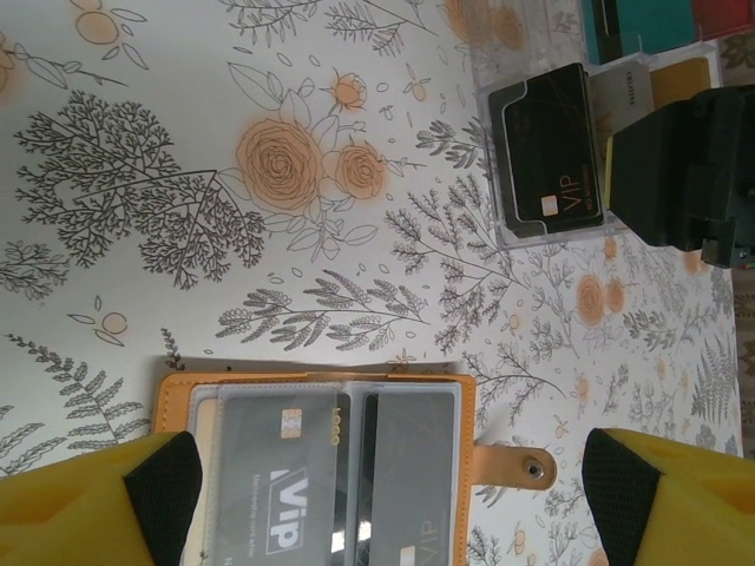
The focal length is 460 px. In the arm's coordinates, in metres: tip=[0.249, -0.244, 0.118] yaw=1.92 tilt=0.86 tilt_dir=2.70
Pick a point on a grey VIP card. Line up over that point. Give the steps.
Grey VIP card: pixel (278, 439)
Where the gripper would land: (225, 402)
Error right in the picture ≈ 0.021 m
Error up in the picture ≈ -0.016 m
Picture right, in the arm's axes = (cos(yaw), sin(yaw)) = (cos(1.92), sin(1.92)) = (-0.342, 0.940)
Picture up, in the arm's axes = (-sin(yaw), cos(yaw)) = (-0.940, -0.342)
Move = error right × picture right + error up × picture up = 0.021 × (-0.342, 0.940) + (-0.016) × (-0.940, -0.342) = (0.008, 0.025) m
Target = tip + move = (0.249, -0.244) + (0.008, 0.025) = (0.257, -0.219) m
Length of the move = √(0.008² + 0.025²) = 0.026 m
Lined up before the move (within 0.02 m)? 0.026 ≥ 0.02, so no
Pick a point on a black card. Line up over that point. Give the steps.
Black card: pixel (540, 126)
Where the gripper would land: (225, 402)
Error right in the picture ≈ 0.170 m
Error up in the picture ≈ 0.141 m
Picture right, in the arm's axes = (cos(yaw), sin(yaw)) = (cos(1.92), sin(1.92)) = (-0.342, 0.940)
Picture up, in the arm's axes = (-sin(yaw), cos(yaw)) = (-0.940, -0.342)
Move = error right × picture right + error up × picture up = 0.170 × (-0.342, 0.940) + 0.141 × (-0.940, -0.342) = (-0.191, 0.112) m
Target = tip + move = (0.249, -0.244) + (-0.191, 0.112) = (0.058, -0.132) m
Length of the move = √((-0.191)² + 0.112²) = 0.221 m
Lined up before the move (within 0.02 m)? 0.221 ≥ 0.02, so no
